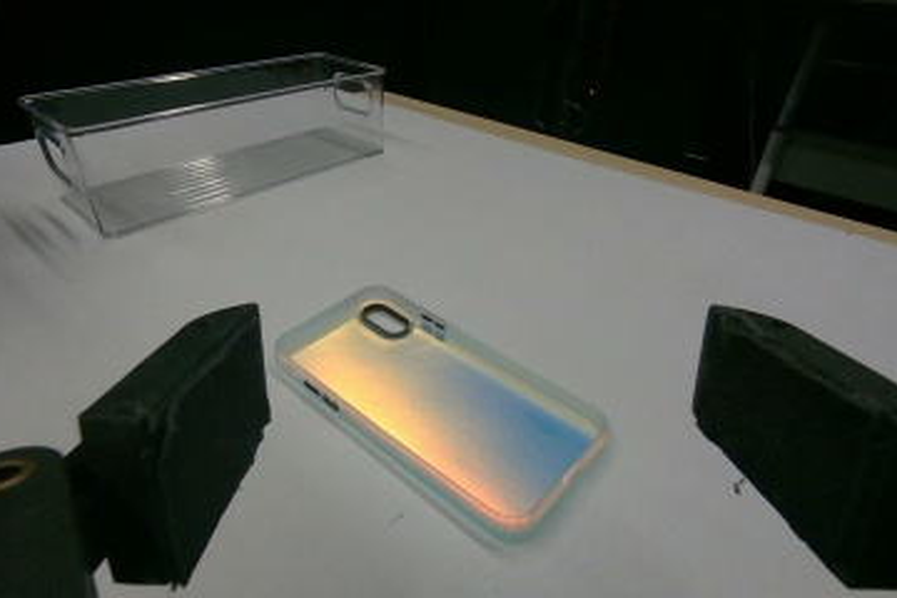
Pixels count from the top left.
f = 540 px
The physical length of the tray at (168, 143) comes to roughly twenty-five centimetres.
Of the phone case at (487, 437) and the tray at (168, 143), the more distant from the viewpoint is the tray.
